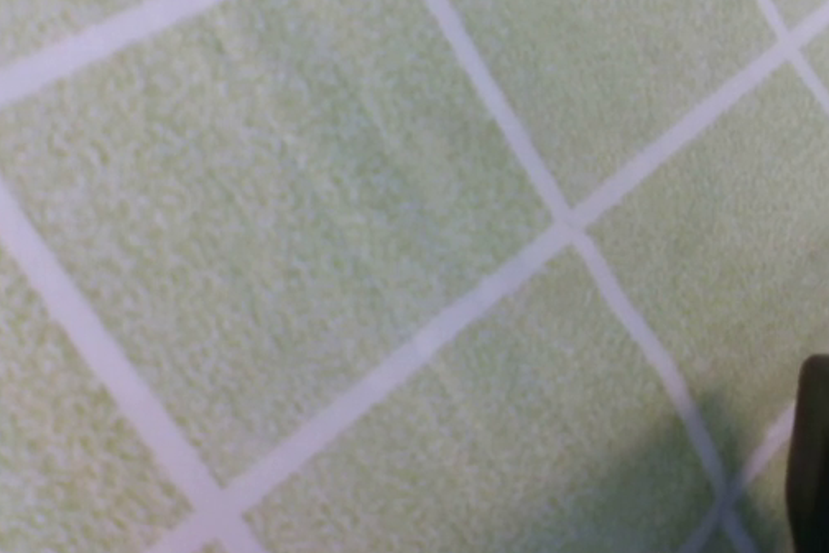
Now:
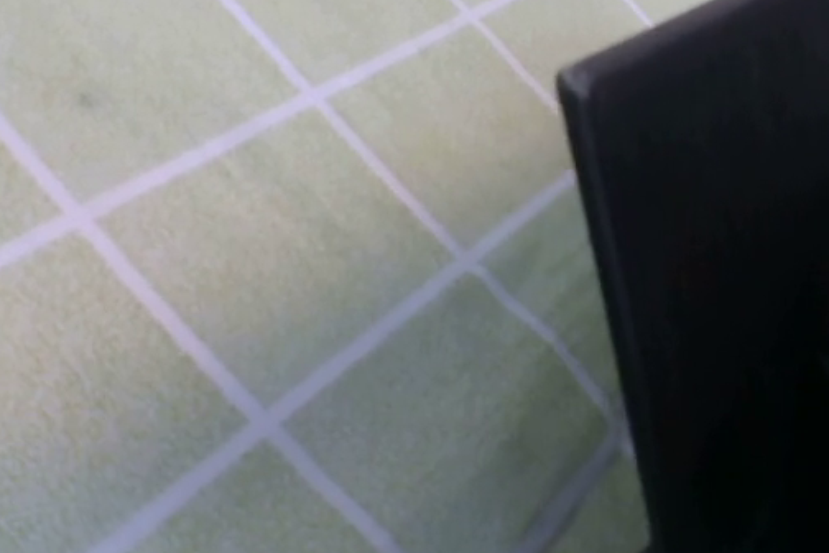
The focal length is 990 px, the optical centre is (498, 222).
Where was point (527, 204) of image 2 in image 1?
[674, 132]
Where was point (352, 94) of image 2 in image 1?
out of view
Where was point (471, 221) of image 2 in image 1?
[589, 157]
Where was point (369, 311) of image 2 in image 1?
[410, 313]
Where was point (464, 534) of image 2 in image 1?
out of view
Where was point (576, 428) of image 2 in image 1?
[670, 506]
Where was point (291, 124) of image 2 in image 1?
out of view
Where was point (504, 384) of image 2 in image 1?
[586, 438]
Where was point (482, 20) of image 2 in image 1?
out of view
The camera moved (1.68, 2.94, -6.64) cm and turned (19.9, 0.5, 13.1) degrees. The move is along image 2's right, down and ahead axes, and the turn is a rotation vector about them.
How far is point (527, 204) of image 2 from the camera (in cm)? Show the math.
In image 1: (674, 132)
Lens distortion: small
Corrected for the turn = (674, 132) rotated by (-19.9, -0.5, -13.1) degrees = (683, 440)
Parallax in y = 440 - 204 = 236 px
Pixels from centre = 440 - 222 = 218 px
Depth = (focal length * move down - pixels from centre * move ahead) / parallax = (990 * 2.94 - 218 * (-6.64)) / 236 = (2910.6 - (-1447.52)) / 236 = 4358.12 / 236 = 18.5 cm
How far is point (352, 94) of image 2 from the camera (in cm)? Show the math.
In image 1: out of view, so can't triangulate
Depth by eye ≈ 17.8 cm
